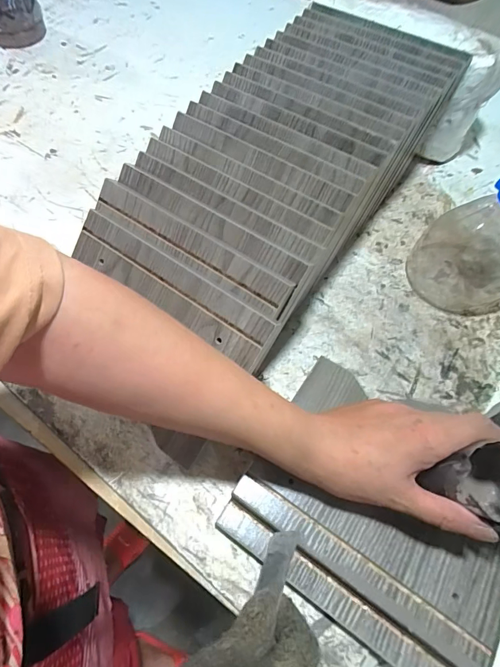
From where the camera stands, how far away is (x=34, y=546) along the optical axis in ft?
1.10

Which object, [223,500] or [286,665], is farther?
[223,500]

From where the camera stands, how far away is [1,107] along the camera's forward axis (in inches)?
22.27

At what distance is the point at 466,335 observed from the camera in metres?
0.43

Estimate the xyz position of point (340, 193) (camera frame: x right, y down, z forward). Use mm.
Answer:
(73, -117, 341)

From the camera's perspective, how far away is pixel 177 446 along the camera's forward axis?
0.33 meters

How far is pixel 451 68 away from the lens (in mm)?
425

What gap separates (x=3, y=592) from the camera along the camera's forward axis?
20.4 cm

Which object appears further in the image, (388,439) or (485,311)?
(485,311)

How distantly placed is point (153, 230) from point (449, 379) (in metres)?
0.31

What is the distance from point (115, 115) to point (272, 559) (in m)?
0.60

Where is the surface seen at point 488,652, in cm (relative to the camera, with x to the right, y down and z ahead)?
(15.2, 20.7, 27.7)

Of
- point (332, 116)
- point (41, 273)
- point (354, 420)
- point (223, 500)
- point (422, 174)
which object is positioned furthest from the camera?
point (422, 174)

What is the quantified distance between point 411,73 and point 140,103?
0.38 meters

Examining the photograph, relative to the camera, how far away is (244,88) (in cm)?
39.7

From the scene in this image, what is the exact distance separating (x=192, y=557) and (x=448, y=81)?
0.50 metres

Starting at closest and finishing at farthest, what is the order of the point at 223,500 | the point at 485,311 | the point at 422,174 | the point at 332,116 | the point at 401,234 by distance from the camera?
1. the point at 223,500
2. the point at 332,116
3. the point at 485,311
4. the point at 401,234
5. the point at 422,174

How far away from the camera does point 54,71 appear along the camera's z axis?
617 millimetres

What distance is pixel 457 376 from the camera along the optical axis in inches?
16.05

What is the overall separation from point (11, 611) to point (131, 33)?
32.55 inches

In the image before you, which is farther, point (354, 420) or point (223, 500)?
point (223, 500)

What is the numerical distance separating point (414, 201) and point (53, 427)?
488 mm

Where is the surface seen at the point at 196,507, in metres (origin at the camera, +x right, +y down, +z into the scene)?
(-0.046, 0.143, 0.323)
